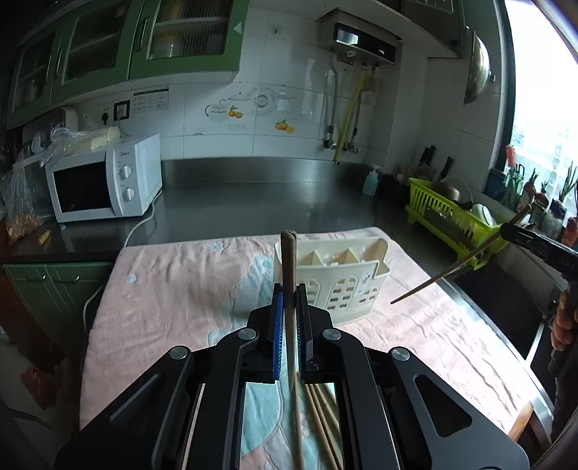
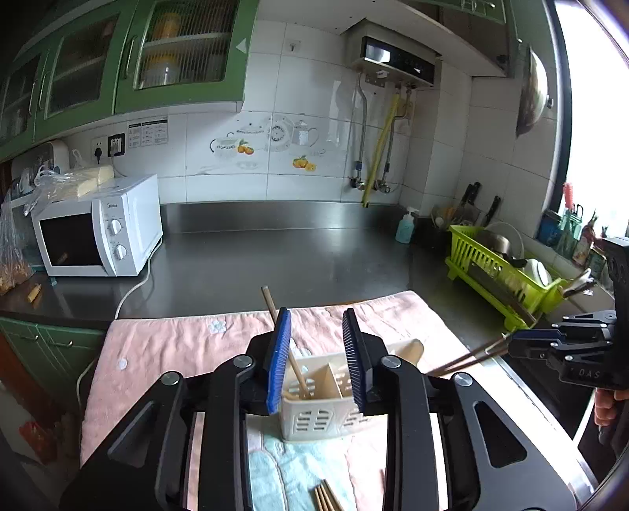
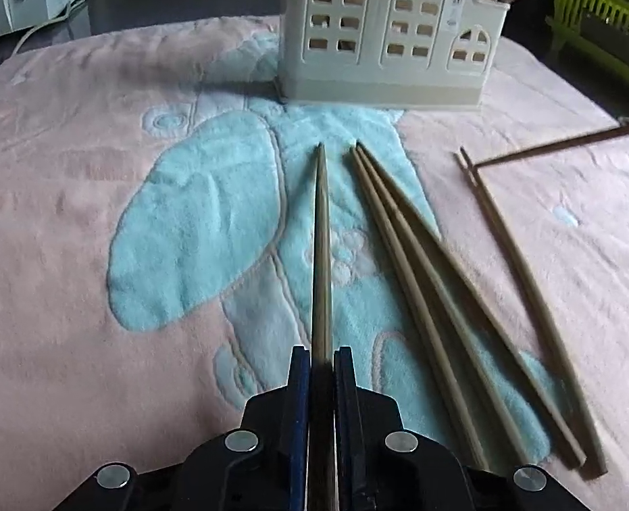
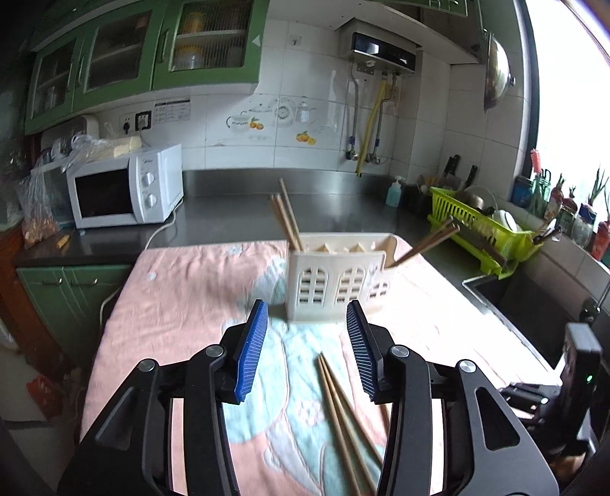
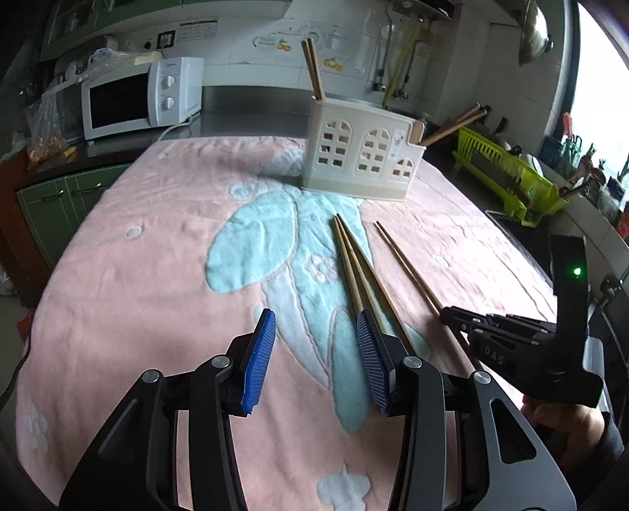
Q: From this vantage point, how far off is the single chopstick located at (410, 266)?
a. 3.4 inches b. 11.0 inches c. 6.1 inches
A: b. 11.0 inches
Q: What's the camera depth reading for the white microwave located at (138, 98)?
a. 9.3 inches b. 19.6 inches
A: b. 19.6 inches
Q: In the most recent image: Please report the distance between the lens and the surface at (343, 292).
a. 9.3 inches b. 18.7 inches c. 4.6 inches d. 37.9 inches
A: a. 9.3 inches
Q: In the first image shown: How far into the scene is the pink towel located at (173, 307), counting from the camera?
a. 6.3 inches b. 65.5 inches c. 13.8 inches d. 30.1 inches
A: c. 13.8 inches
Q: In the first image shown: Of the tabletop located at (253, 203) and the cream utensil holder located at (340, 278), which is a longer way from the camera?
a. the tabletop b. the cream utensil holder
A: a. the tabletop
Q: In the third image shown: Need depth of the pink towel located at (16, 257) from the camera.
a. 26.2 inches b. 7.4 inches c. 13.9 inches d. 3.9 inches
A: b. 7.4 inches
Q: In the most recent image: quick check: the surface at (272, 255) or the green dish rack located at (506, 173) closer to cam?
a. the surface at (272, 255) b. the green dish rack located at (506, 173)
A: a. the surface at (272, 255)
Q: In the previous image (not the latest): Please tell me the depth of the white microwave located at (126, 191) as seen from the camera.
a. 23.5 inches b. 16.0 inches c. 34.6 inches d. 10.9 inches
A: a. 23.5 inches
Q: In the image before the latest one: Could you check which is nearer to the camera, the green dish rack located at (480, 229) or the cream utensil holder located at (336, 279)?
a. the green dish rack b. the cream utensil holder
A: b. the cream utensil holder
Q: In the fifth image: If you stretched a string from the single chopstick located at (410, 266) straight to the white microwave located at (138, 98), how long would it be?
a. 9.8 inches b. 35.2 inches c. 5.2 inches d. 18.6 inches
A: b. 35.2 inches
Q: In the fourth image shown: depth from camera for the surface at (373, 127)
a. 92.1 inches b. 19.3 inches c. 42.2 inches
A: c. 42.2 inches
